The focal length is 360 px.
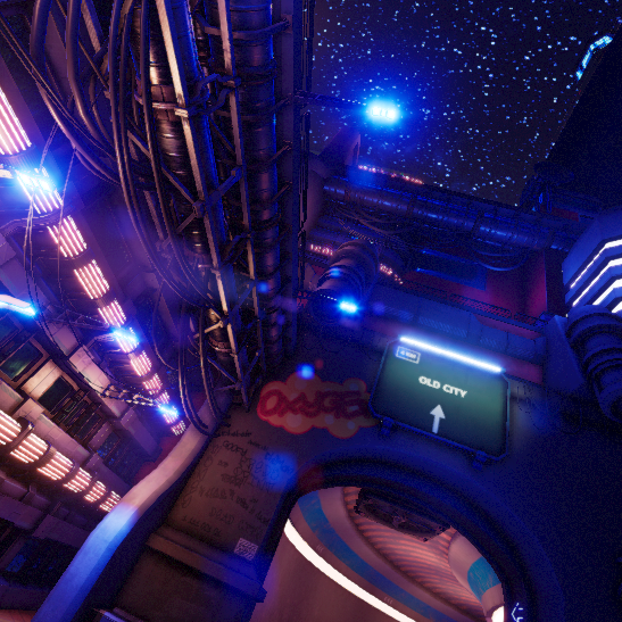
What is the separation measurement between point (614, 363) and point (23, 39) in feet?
90.3

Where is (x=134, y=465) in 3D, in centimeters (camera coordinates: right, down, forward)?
(-955, 842, 2003)

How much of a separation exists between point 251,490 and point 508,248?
41402mm

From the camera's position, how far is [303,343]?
78.1ft

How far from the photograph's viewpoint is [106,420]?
650 inches

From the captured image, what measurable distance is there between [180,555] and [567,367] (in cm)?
2374

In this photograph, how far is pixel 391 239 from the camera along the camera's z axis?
43.0m

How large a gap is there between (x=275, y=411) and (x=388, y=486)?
8.86m

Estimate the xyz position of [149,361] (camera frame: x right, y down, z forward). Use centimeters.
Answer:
(-724, 226, 1662)

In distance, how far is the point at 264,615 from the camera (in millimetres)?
24670

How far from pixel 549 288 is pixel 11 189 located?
41.9 meters

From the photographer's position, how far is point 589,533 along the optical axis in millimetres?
17125

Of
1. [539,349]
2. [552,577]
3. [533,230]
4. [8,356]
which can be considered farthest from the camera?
[533,230]

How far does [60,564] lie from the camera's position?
17.0m

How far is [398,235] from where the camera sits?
4865cm

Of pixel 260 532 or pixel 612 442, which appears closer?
pixel 260 532

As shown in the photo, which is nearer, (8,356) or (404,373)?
(8,356)

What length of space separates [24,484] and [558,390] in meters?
27.6

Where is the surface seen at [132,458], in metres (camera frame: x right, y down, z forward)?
(-9.11, 7.58, 18.88)

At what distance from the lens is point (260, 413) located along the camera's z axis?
20.6 m

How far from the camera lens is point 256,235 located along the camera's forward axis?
14.3 meters

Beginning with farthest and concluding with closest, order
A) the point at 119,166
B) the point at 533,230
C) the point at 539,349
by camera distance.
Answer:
the point at 533,230 → the point at 539,349 → the point at 119,166

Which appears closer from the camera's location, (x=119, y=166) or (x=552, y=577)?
(x=119, y=166)
